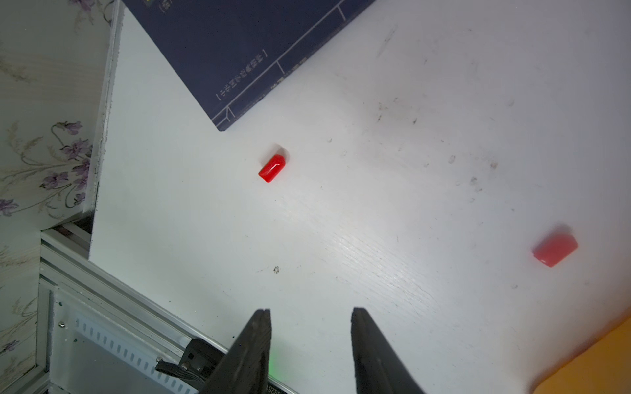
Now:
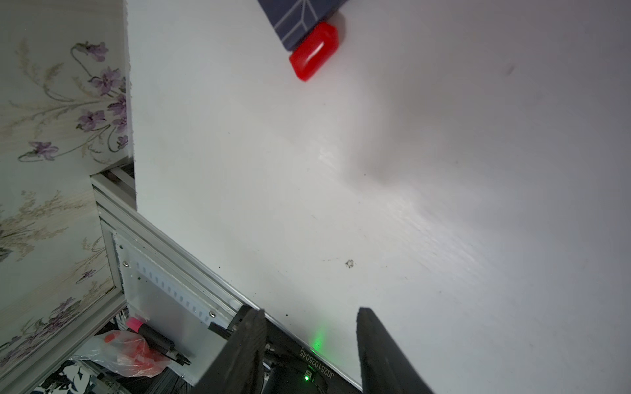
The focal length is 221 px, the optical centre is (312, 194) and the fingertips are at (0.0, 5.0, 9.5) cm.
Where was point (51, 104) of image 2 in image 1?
[23, 168]
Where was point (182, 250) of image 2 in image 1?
[133, 291]
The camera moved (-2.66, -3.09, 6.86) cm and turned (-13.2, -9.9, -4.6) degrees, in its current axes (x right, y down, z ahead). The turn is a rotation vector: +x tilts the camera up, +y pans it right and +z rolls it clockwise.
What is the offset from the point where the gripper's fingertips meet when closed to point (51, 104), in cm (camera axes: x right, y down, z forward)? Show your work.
In image 1: (23, 168)
Lens distortion: small
Corrected for the turn = (23, 168) rotated by (13.2, 9.9, 4.6) degrees = (100, 104)
Parallax in x = 100 - 51 = 49 px
Pixels from centre = 100 - 312 = -212 px
Depth = (focal length × move right - pixels from centre × move ahead) / parallax = (221 × (-2.66) - (-212) × 6.86) / 49 = (-587.86 - (-1454.32)) / 49 = 866.46 / 49 = 17.7 cm
Right of the camera ≈ -20.9 cm
Down from the camera ≈ -6.7 cm
From the fingertips = (right, down, depth) - fingertips = (-20.9, -6.7, 17.7) - (0.0, 5.0, 9.5) = (-20.9, -11.7, 8.2) cm
Between the fingers? no
